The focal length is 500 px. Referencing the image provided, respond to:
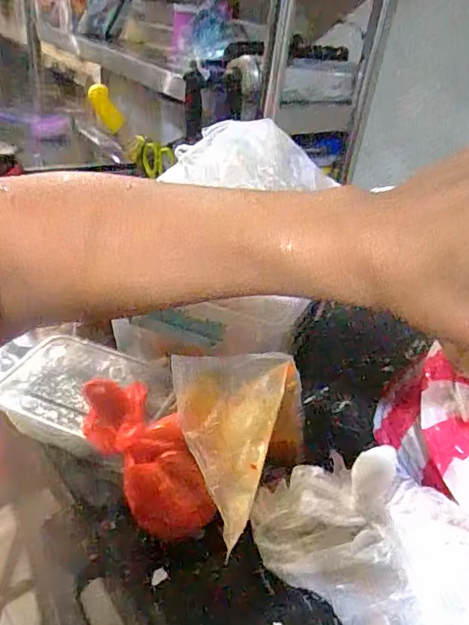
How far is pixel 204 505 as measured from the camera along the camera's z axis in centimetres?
41.4

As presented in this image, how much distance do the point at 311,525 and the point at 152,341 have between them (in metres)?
0.292

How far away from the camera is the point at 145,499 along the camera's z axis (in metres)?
0.412

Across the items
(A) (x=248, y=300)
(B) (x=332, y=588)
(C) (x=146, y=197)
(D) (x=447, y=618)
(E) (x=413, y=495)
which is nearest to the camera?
(C) (x=146, y=197)

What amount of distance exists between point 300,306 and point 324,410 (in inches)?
5.24

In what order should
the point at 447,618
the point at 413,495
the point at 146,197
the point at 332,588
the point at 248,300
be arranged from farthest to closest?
the point at 248,300
the point at 413,495
the point at 332,588
the point at 447,618
the point at 146,197

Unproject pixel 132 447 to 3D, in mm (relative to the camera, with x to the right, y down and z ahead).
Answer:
(-84, 112, 411)

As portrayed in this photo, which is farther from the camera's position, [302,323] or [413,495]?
[302,323]

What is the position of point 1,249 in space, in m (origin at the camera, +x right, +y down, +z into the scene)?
(-0.114, -0.031, 0.243)

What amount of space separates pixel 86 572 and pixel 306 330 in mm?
329

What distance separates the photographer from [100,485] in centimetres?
48.0

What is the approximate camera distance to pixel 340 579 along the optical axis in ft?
1.119

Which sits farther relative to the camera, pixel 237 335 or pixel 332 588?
pixel 237 335

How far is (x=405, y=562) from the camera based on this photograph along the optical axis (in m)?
0.326

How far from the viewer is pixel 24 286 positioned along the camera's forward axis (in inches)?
10.03

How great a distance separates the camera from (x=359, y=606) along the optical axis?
13.42 inches

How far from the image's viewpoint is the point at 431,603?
1.017ft

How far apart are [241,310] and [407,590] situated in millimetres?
324

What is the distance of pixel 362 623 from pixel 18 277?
31.9cm

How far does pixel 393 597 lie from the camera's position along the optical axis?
0.315 m

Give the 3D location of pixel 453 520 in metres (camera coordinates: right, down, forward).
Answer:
(0.164, 0.156, 0.373)

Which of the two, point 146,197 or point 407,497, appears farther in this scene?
point 407,497

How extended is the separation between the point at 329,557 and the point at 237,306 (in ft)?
0.937
